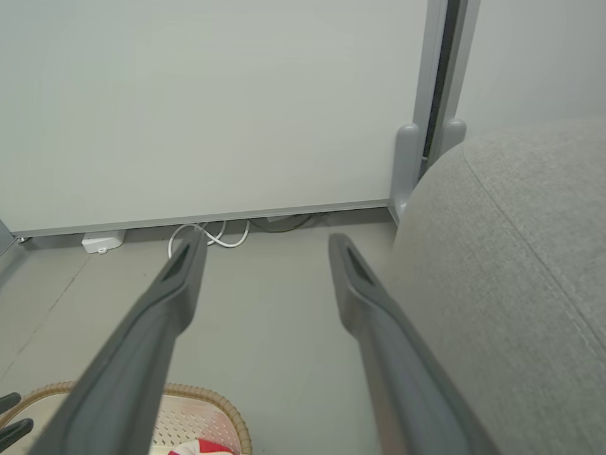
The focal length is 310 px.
From the camera, how far is the white panel at column 184, row 107 (inches)? Answer in JSON.
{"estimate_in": 20.7}
From the camera, how far is the spot at column 117, row 90 (inches)? Answer in JSON.
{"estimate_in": 19.6}
From the camera, how far is the basket at column 197, row 417 (inches)? Answer in JSON.
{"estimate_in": 13.3}
From the camera, how far is the spot at column 344, row 40 (inches)? Answer in JSON.
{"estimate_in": 18.8}
From the camera, how far is the spot at column 146, row 202 (inches)? Answer in JSON.
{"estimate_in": 25.6}
From the camera, how far is the spot at column 514, row 354 (inches)? Answer in JSON.
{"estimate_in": 7.0}
camera to the spot at column 449, row 134 distance pls
Measure in inches. Answer in JSON.
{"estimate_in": 23.3}
